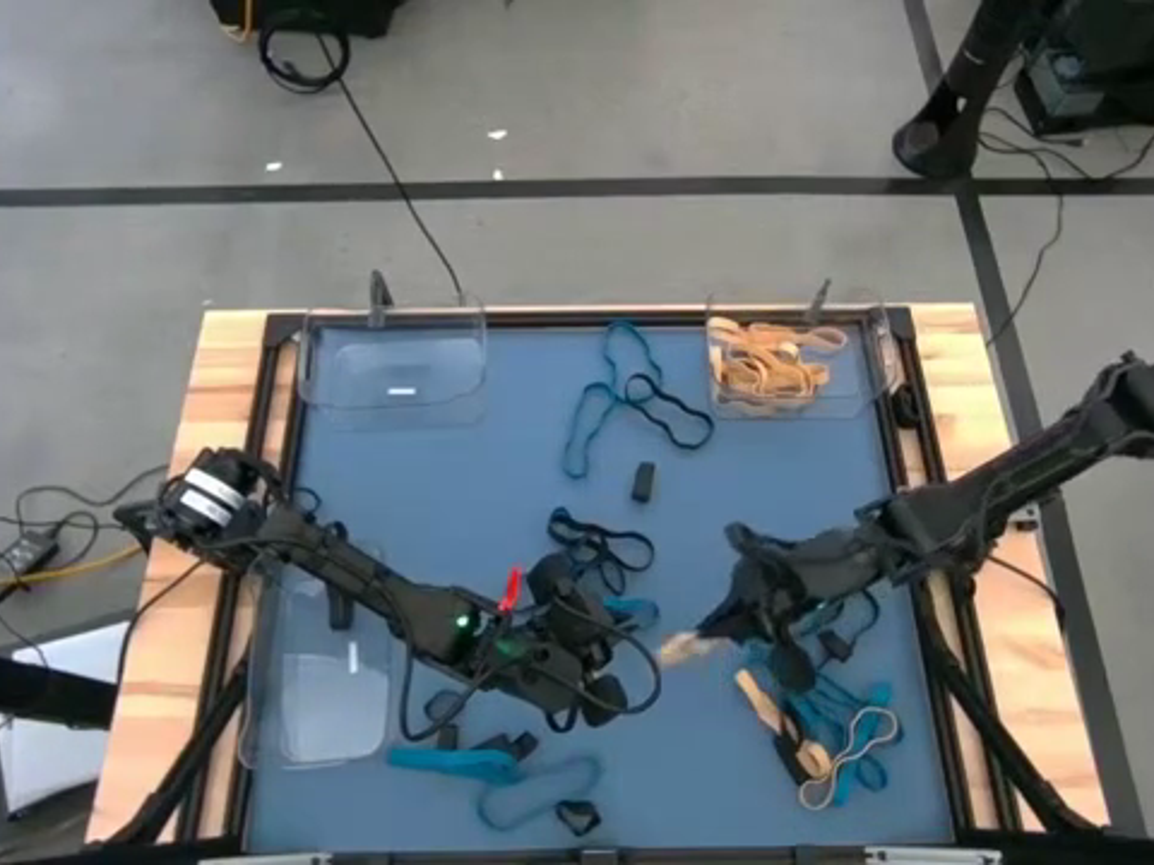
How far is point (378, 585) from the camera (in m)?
0.704
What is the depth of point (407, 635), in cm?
71.4
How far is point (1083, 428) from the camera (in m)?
0.691
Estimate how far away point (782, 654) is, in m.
0.752
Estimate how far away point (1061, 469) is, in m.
0.694
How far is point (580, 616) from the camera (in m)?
0.779
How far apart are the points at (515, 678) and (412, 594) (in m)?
0.125
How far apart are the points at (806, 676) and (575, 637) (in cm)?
22.9
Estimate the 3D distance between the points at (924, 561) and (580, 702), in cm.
37.9
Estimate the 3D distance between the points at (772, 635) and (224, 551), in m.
0.532
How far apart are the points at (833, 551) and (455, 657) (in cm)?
36.9
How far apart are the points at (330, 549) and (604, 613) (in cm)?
28.2
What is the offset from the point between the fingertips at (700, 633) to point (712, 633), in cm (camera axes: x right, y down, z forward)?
1.0, -0.5, -1.7
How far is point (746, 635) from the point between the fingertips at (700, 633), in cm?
5.0
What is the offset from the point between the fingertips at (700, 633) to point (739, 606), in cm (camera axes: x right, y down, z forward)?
3.9, -3.3, -1.6
